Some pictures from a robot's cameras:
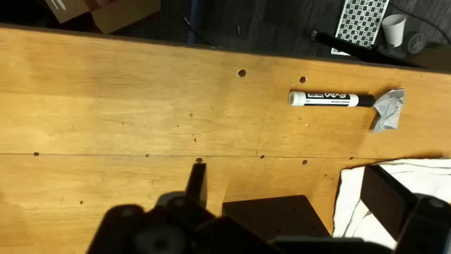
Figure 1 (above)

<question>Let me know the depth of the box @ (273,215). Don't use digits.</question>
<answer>Four hundred seventeen millimetres.</answer>
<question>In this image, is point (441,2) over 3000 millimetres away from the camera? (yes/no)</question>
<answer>No.</answer>
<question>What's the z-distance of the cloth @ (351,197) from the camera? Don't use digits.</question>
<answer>Four hundred eighty-six millimetres.</answer>
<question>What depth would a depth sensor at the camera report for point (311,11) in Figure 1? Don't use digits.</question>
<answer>One thousand two hundred thirty millimetres.</answer>
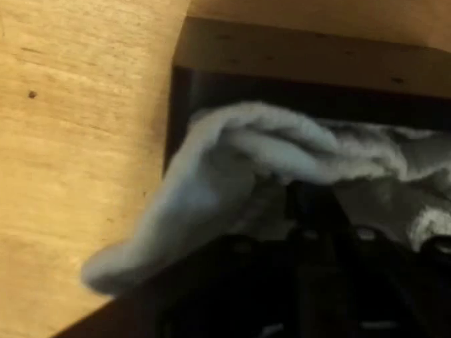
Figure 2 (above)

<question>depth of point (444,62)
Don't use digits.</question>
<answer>Two hundred sixteen millimetres.</answer>
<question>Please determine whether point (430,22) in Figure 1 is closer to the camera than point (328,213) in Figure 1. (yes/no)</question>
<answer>No.</answer>
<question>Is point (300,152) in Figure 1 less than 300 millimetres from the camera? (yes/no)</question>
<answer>No.</answer>
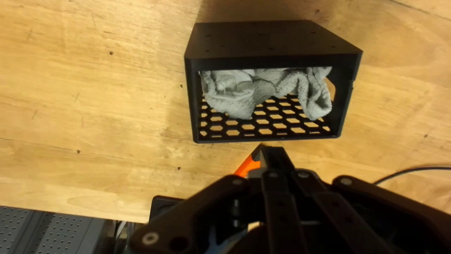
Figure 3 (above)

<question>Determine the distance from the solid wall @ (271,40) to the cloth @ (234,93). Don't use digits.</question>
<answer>Fifty-seven millimetres.</answer>
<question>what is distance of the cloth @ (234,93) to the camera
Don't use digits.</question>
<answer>Two hundred forty-three millimetres.</answer>
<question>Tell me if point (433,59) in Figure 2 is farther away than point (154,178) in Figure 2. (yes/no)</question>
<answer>No.</answer>
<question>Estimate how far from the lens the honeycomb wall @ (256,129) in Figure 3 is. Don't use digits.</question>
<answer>Two hundred forty-four millimetres.</answer>
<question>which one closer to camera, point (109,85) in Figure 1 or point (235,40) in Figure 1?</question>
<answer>Point (109,85) in Figure 1.</answer>
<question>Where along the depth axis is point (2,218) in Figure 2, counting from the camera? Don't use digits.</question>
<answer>Two hundred ninety-three millimetres.</answer>
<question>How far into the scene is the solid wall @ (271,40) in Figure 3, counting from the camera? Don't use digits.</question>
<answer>Two hundred twenty-nine millimetres.</answer>
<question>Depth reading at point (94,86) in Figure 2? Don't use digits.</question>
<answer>Two hundred sixty-four millimetres.</answer>
